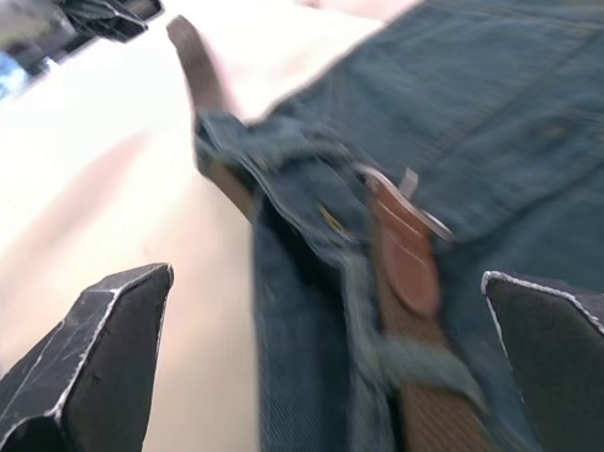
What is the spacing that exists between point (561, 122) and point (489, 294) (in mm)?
167

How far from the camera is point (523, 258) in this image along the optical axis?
19.7 cm

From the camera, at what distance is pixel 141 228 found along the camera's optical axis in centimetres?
33.3

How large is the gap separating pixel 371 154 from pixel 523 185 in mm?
88

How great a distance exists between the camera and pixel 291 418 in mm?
167

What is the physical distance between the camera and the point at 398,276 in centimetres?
18.3

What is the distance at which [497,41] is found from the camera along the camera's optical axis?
0.314 metres

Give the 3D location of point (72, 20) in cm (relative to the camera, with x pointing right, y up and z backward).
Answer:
(-16.7, 15.0, -34.6)

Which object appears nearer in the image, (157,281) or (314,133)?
(157,281)

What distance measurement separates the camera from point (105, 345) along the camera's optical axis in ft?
0.226

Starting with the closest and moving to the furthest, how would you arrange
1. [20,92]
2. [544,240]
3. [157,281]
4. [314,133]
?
1. [157,281]
2. [544,240]
3. [314,133]
4. [20,92]

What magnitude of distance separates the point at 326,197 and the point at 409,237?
0.160 ft

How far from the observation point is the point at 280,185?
23.1 cm

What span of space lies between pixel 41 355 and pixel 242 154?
18.7 cm

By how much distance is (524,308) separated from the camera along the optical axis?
0.294ft

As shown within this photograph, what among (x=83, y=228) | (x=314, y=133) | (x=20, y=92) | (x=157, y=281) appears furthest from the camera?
(x=20, y=92)

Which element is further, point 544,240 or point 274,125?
point 274,125

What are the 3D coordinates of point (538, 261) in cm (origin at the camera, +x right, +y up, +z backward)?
(9.6, -1.5, -19.4)

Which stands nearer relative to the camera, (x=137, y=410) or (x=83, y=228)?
(x=137, y=410)

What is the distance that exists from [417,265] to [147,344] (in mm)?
128

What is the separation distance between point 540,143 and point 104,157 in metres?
0.353

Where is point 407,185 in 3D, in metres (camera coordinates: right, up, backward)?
(0.054, 0.021, -0.246)

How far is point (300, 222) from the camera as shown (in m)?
0.213
